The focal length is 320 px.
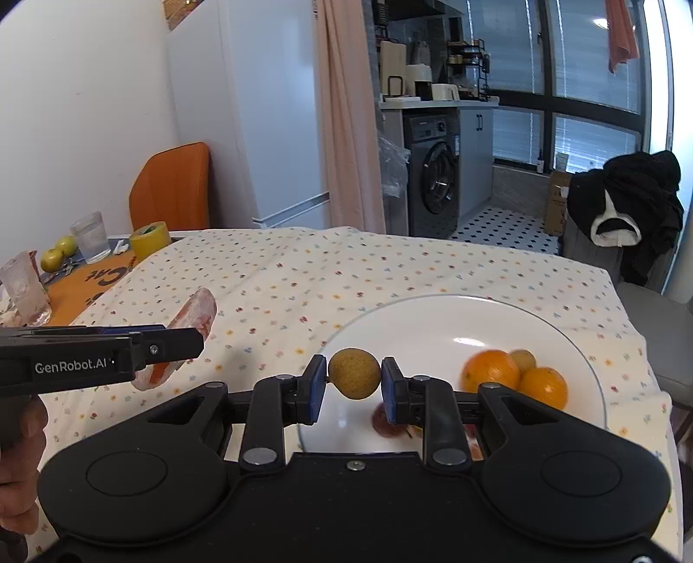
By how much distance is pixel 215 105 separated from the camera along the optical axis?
89.2 cm

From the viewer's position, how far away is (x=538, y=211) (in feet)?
7.45

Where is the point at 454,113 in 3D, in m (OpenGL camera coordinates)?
(0.596, 1.063, -1.721)

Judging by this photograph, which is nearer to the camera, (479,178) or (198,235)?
(198,235)

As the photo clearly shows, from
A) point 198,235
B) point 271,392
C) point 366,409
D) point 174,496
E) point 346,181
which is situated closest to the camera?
point 174,496

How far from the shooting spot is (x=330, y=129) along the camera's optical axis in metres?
1.10

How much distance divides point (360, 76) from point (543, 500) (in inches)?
51.58

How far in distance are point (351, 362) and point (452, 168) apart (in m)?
1.99

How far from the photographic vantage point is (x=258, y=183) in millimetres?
985

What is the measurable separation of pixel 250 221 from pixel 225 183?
17.5 centimetres

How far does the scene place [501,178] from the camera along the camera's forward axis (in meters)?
2.39

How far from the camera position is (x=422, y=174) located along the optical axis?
163.2 centimetres

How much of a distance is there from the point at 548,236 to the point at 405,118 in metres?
1.37

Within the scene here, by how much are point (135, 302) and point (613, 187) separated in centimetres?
122.5

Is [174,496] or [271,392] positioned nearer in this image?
[174,496]

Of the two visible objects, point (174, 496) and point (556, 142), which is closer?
point (174, 496)

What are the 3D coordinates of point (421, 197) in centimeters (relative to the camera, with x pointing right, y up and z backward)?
(35.0, 48.6, -169.8)

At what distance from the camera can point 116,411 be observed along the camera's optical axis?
227 millimetres

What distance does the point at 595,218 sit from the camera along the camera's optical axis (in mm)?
804

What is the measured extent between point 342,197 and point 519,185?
180.3cm

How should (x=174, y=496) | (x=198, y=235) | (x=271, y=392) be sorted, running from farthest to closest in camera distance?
(x=198, y=235), (x=271, y=392), (x=174, y=496)

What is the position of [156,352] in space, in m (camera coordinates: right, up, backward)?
(-0.099, -0.033, -0.136)

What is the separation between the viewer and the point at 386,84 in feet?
4.59
